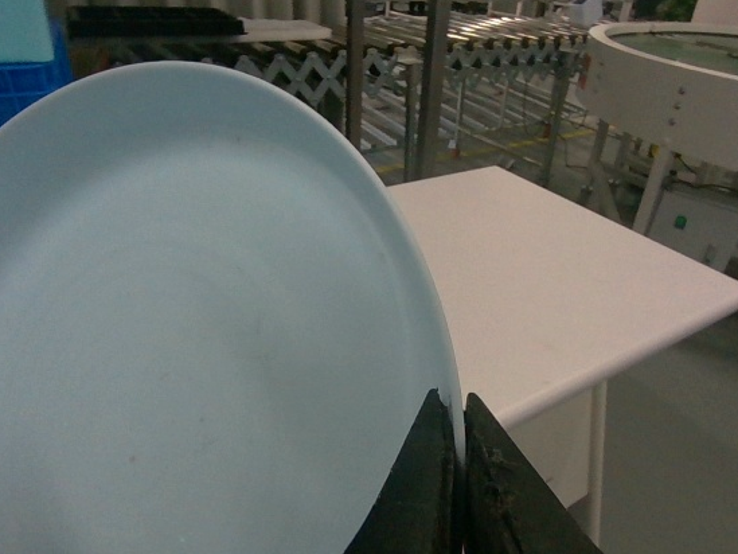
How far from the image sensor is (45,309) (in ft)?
0.509

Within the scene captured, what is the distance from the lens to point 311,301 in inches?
4.91

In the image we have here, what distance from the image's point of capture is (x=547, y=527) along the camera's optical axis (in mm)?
66

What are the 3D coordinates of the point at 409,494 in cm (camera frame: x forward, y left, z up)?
(7.2, -0.5, -2.9)

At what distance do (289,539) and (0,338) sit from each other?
104mm

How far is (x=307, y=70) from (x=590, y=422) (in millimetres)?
1409

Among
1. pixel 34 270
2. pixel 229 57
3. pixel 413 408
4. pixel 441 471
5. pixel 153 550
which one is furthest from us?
pixel 229 57

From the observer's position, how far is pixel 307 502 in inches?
4.48

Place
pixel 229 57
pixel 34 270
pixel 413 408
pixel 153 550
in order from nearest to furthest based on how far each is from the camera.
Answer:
pixel 413 408
pixel 153 550
pixel 34 270
pixel 229 57

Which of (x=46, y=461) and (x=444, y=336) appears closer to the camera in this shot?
(x=444, y=336)

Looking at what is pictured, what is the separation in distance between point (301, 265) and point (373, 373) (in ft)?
0.110

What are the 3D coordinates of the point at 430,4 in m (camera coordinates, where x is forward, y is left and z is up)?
(1.200, -0.137, 0.606)

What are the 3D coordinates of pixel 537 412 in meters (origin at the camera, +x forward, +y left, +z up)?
(0.487, -0.154, -0.125)

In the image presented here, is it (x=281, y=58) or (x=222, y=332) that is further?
(x=281, y=58)

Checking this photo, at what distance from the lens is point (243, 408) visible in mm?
128

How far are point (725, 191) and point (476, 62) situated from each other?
1044 millimetres

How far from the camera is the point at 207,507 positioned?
125 mm

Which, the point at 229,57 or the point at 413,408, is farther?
the point at 229,57

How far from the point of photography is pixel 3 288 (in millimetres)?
159

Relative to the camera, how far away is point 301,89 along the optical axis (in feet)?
5.838

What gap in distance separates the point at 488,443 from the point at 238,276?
3.06 inches

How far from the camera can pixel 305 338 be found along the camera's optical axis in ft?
0.408

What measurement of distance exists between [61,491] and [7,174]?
86 millimetres
